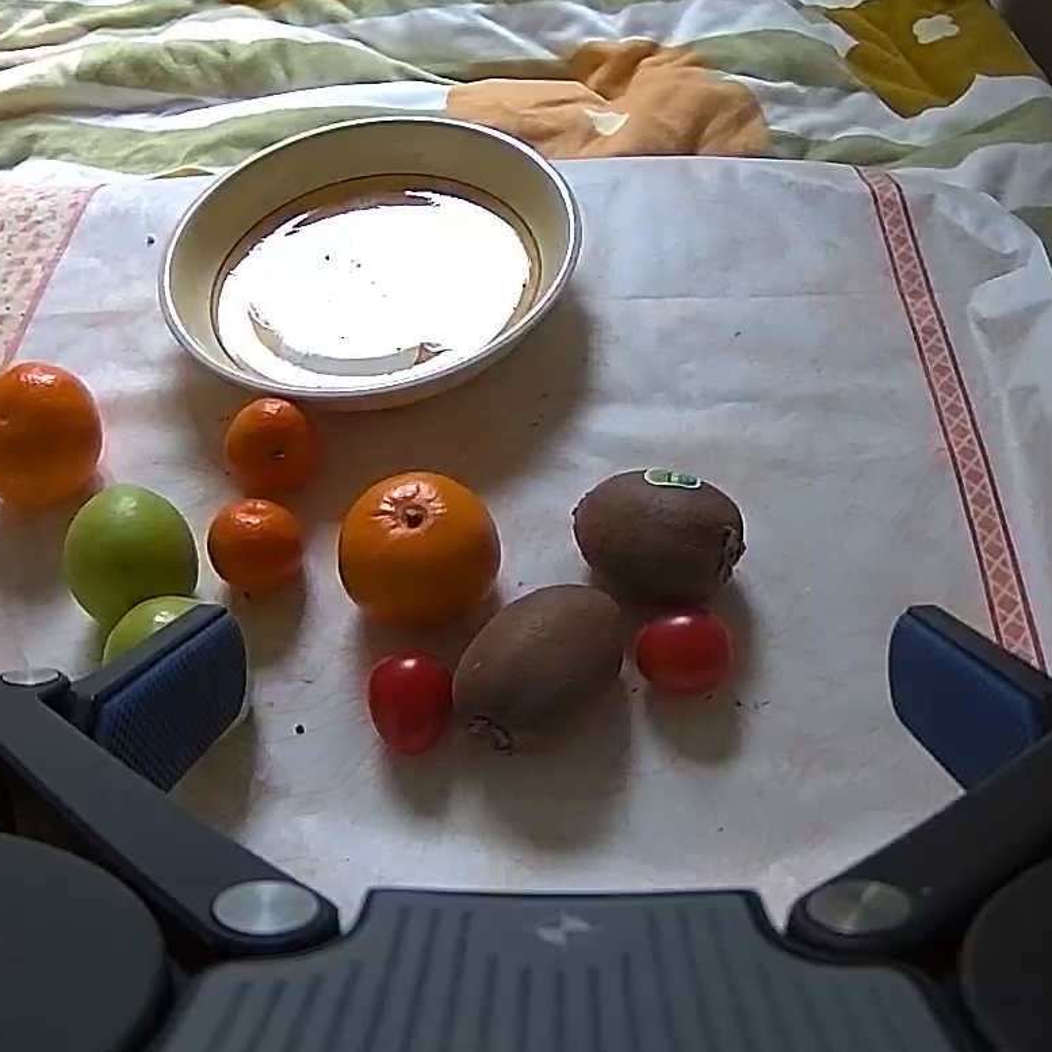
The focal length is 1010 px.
[INFO] the labelled kiwi at pixel x=661, y=536 est. width (millimeters): 59
[INFO] the orange at pixel x=420, y=543 span across (millimeters): 58
[INFO] lens-to-labelled kiwi at pixel x=661, y=536 distance (millimeters): 349
